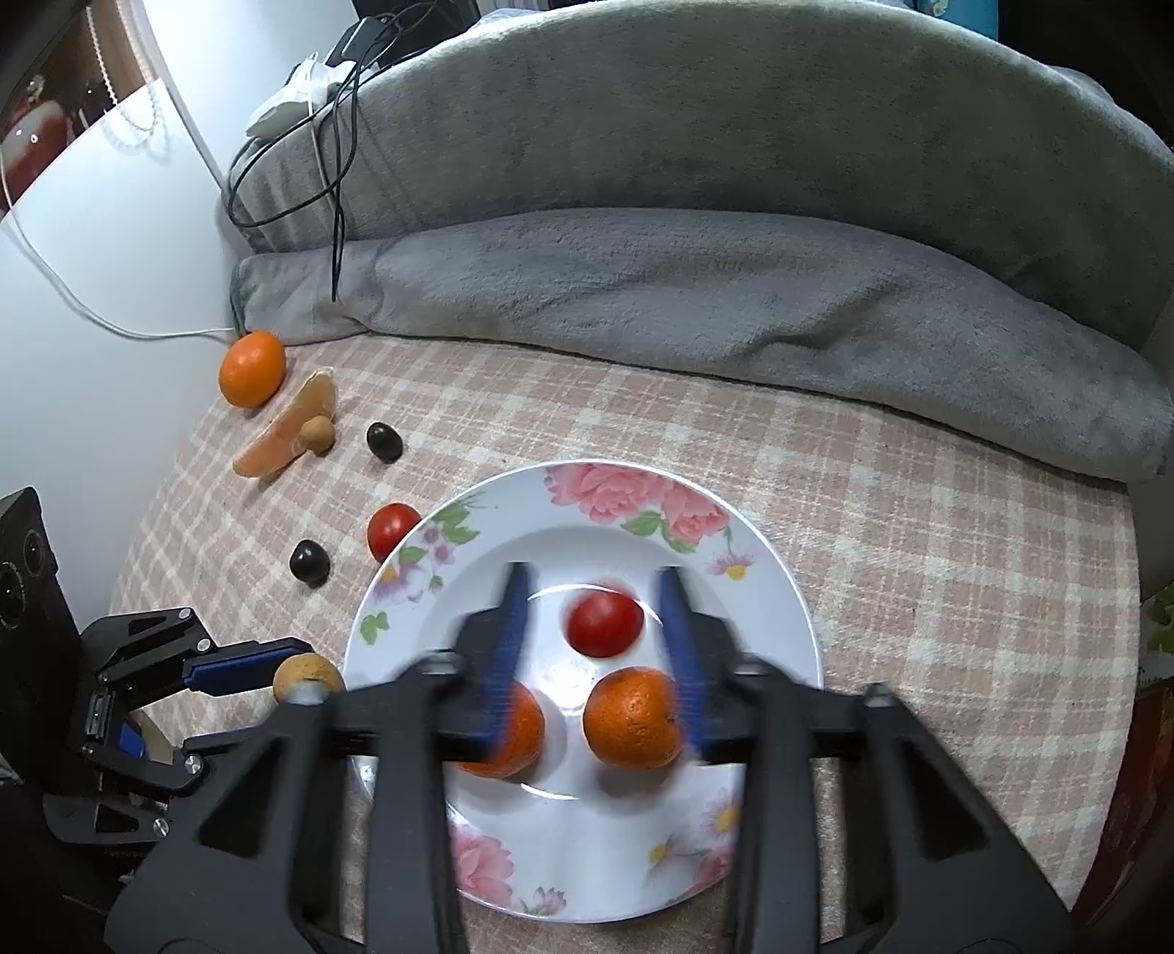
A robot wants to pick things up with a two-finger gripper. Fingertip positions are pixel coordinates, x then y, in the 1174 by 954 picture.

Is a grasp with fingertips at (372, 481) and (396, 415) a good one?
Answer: Yes

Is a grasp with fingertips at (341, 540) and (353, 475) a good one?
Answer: No

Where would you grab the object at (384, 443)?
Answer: [[381, 472], [395, 423]]

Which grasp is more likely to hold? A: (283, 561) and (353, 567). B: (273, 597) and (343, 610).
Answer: A

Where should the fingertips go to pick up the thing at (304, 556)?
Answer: [[297, 600], [332, 532]]

